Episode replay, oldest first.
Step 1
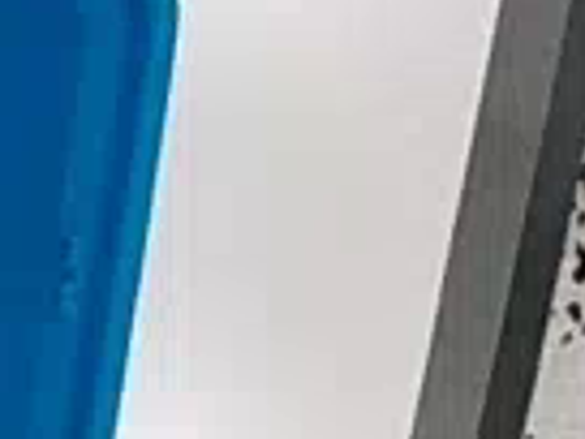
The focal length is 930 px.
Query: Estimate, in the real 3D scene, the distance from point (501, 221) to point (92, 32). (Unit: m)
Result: 1.505 meters
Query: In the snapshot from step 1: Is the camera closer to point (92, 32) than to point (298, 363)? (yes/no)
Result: Yes
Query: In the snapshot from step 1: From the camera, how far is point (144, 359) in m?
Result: 0.261 meters
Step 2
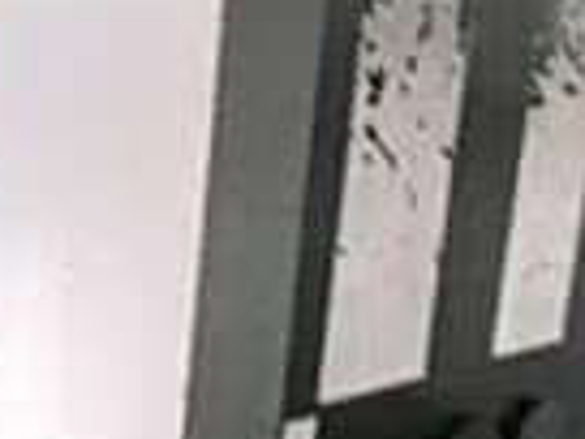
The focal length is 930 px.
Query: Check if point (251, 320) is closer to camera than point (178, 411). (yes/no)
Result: No
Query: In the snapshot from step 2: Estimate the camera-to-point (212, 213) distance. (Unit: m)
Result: 1.575 meters
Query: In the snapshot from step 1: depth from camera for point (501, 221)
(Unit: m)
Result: 1.631 meters
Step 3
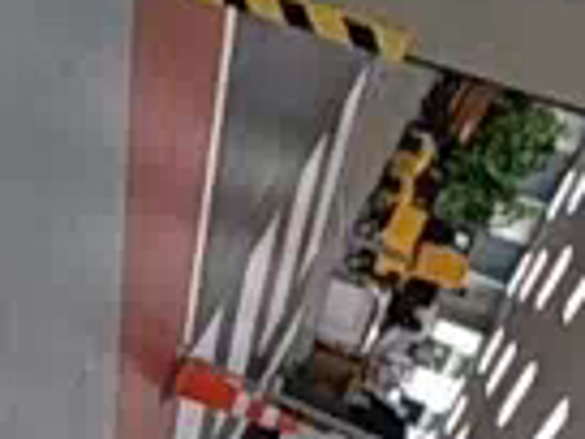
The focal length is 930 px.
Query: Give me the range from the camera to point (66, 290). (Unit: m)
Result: 3.202 meters
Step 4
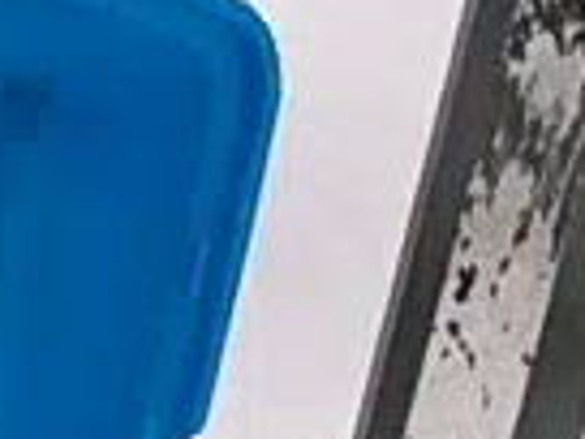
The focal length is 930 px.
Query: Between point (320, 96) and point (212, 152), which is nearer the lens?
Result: Point (212, 152)
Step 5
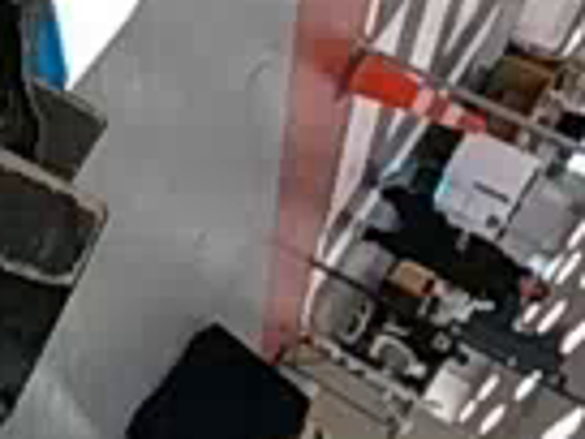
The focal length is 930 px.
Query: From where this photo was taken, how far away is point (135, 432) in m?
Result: 4.799 meters
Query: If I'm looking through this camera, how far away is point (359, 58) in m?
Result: 5.009 meters
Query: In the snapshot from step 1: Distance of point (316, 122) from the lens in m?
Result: 0.296 meters
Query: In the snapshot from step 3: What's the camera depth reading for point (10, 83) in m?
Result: 2.293 meters
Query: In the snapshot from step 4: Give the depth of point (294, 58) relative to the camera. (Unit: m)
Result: 0.376 meters
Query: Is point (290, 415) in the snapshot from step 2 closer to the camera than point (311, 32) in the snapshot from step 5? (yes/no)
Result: Yes
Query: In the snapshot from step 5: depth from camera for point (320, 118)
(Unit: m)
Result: 5.163 meters
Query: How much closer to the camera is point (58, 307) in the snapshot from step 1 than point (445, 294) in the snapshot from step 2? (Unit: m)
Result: 2.096 meters
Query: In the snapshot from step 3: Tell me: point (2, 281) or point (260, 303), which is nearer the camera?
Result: Point (2, 281)
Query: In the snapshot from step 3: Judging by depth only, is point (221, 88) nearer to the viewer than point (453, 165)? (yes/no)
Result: Yes
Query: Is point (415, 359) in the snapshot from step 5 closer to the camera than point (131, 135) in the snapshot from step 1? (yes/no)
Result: No
